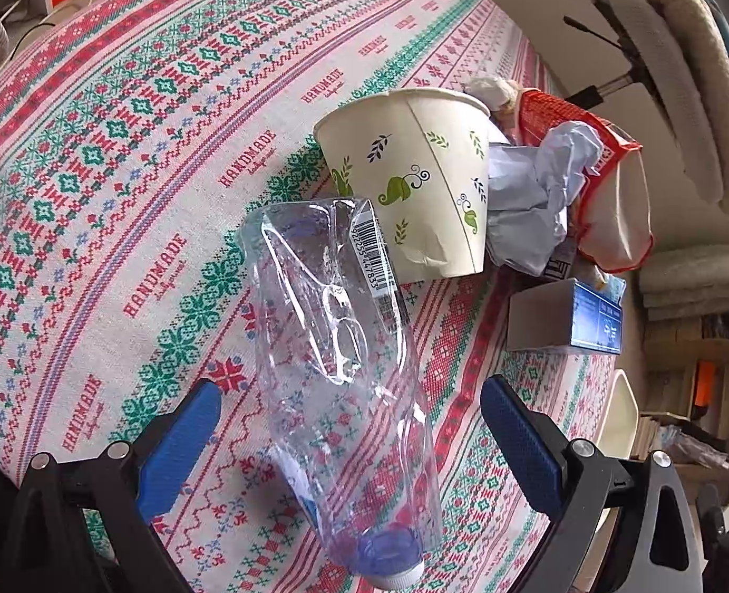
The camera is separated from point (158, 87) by 0.112 m.
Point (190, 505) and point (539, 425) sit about 0.133 m from each other.
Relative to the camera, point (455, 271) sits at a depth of 0.115 m.
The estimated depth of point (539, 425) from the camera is 0.077 m.
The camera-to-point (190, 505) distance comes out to 0.100 m.
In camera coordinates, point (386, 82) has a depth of 0.178 m.
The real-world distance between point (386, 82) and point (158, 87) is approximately 0.139 m.
